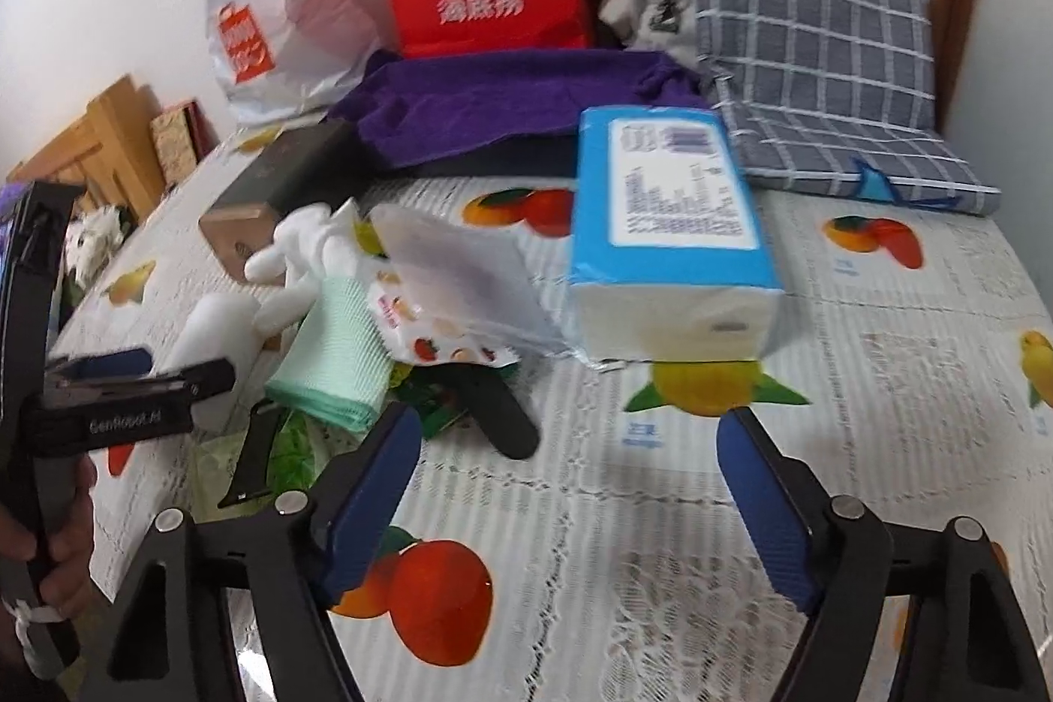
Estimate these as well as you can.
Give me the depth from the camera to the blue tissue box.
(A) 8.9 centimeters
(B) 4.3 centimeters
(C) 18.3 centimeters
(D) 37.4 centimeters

C

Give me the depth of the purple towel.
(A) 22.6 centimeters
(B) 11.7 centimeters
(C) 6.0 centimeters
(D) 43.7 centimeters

D

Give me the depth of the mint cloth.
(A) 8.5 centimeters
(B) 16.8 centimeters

B

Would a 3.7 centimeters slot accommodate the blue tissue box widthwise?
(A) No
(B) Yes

A

